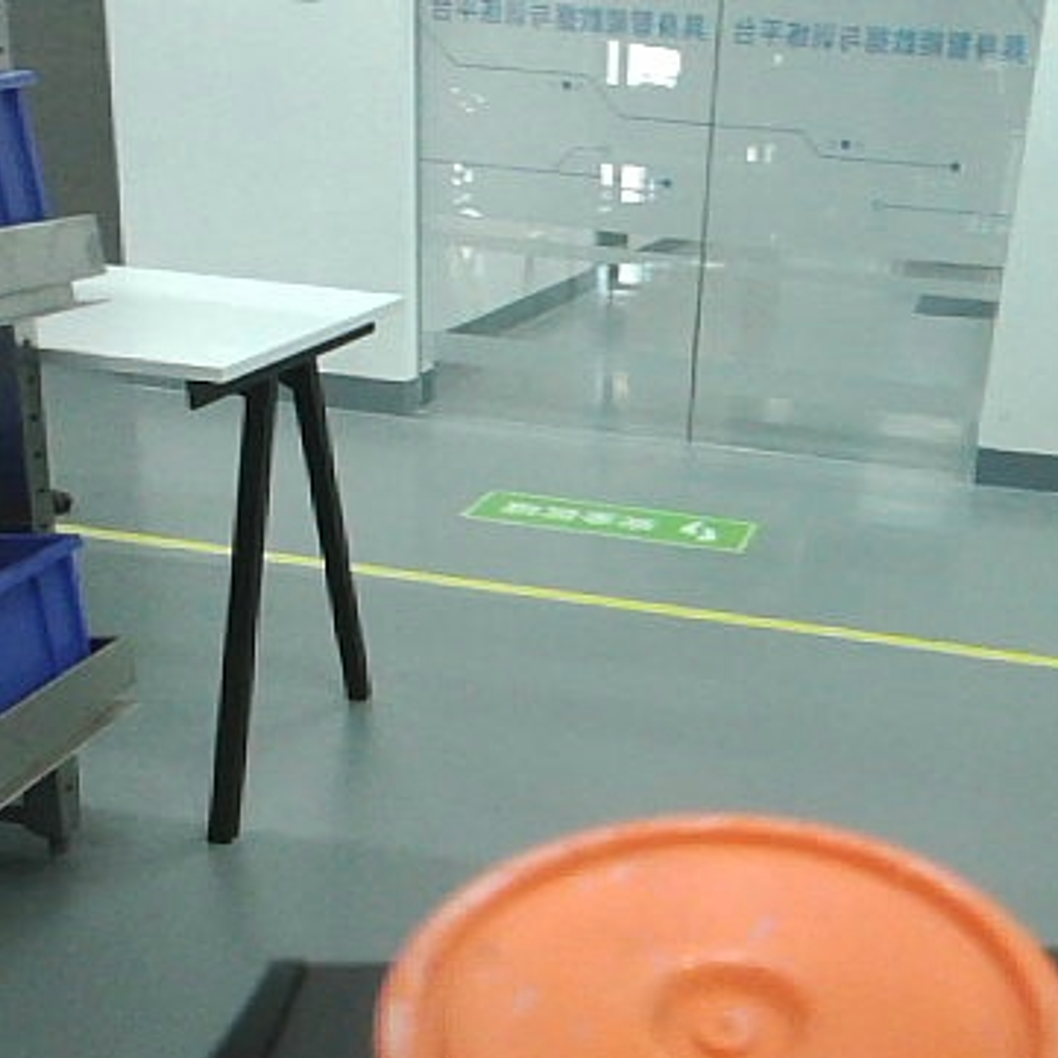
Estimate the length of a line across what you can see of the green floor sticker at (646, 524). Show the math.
Physical size ≈ 77.3 cm
Opposite edges: (474, 502), (753, 539)
Size in the image = √((753 − 474)² + (539 − 502)²) = 281 px
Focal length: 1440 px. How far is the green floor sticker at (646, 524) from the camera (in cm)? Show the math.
Distance from the camera = focal length × physical size ÷ size in the image = 1440 × 77.3 ÷ 281 = 396.1 cm
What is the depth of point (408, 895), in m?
2.072
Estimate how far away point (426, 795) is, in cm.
235.1
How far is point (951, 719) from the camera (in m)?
2.779
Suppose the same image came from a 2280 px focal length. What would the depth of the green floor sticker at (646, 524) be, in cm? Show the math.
Distance from the camera = focal length × physical size ÷ size in the image = 2280 × 77.3 ÷ 281 = 627.2 cm
